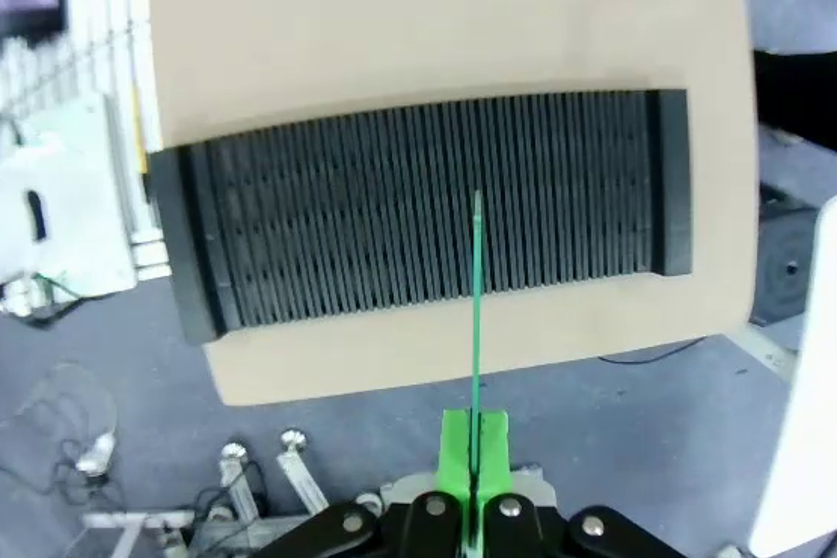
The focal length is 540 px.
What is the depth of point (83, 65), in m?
0.504
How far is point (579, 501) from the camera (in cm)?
174.3
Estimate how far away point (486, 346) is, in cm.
54.0
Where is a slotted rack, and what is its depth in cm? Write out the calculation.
Pixel: (315, 222)
Edges: (414, 105), (441, 299)
Apparent size = √((441 - 414)² + (299 - 105)²) = 196 px
Real size ≈ 17.7 cm
Depth = focal length × real size / apparent size = 540 × 17.7 / 196 = 48.8 cm
